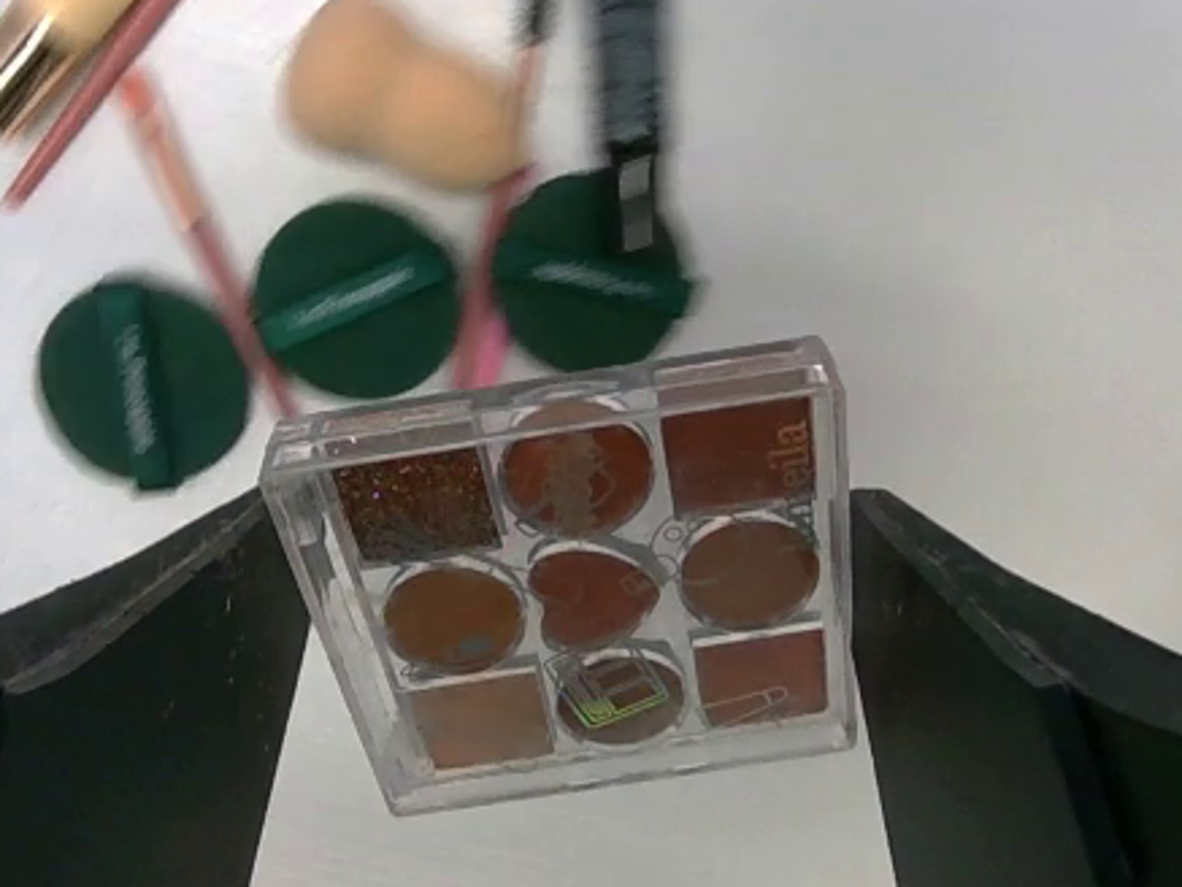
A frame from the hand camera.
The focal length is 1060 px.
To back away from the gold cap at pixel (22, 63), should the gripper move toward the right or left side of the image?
Right

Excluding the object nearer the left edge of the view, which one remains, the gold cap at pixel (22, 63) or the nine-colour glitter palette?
The nine-colour glitter palette

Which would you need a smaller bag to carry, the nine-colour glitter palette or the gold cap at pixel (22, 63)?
The gold cap

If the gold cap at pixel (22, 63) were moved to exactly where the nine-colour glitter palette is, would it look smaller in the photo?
No

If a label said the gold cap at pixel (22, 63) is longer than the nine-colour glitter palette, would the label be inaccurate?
Yes

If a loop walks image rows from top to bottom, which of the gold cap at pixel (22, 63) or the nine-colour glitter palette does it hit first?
The gold cap

